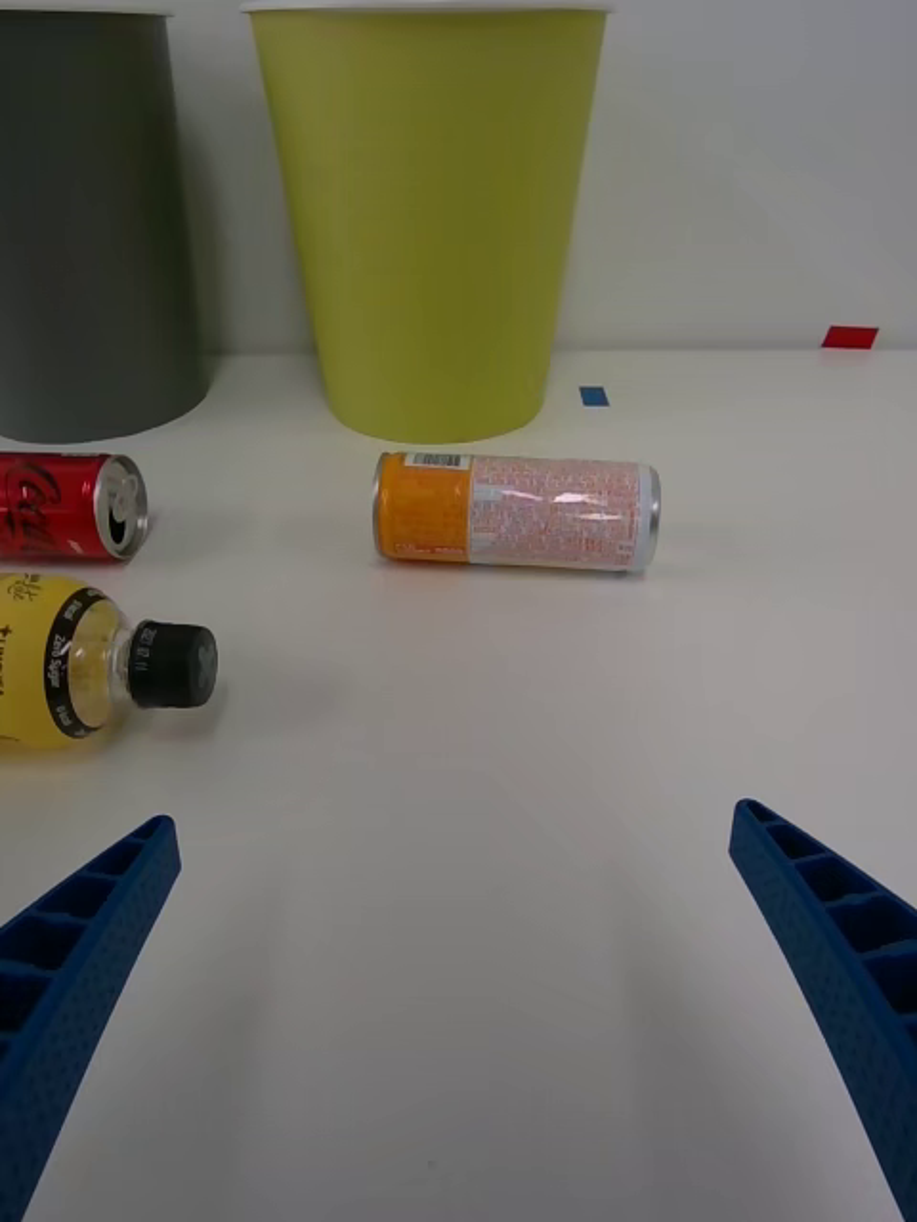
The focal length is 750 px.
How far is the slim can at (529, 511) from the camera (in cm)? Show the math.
Physical size: about 13.0 cm
Endpoints: (375, 503), (657, 518)
Size in pixels = sqrt((657 - 375)^2 + (518 - 503)^2) = 282 px
Depth = focal length * physical size / size in pixels = 750 * 13.0 / 282 = 34.6 cm
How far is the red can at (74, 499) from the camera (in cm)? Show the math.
Physical size: about 5.0 cm
Endpoints: (74, 455), (74, 558)
Size in pixels = 558 - 455 = 103 px
Depth = focal length * physical size / size in pixels = 750 * 5.0 / 103 = 36.4 cm
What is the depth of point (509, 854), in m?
0.25
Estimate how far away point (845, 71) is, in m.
0.52
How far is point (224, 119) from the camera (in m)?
0.53
